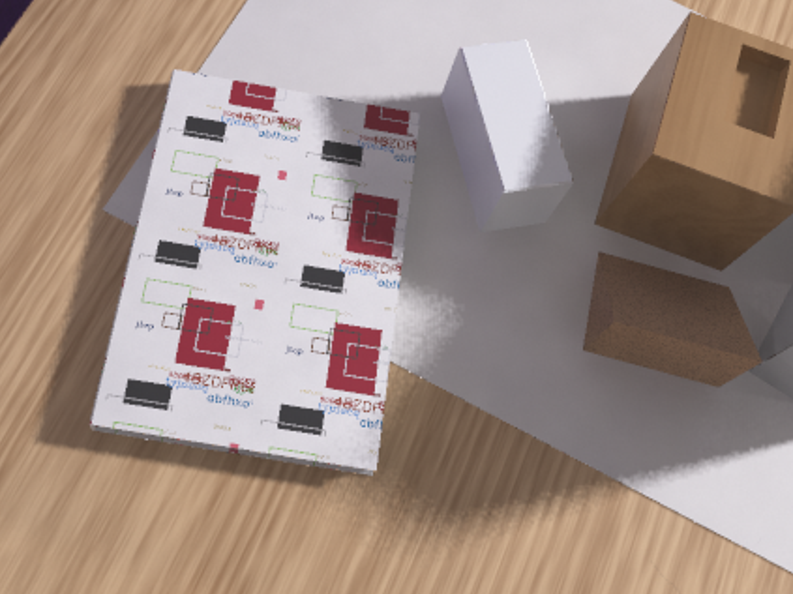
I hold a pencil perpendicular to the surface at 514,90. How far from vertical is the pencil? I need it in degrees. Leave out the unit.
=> 0
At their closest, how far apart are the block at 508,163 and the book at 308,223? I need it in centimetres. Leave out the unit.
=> 1.7
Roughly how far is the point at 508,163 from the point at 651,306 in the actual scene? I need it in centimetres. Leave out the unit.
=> 9.3
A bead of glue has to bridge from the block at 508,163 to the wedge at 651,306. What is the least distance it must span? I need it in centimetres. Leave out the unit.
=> 3.0
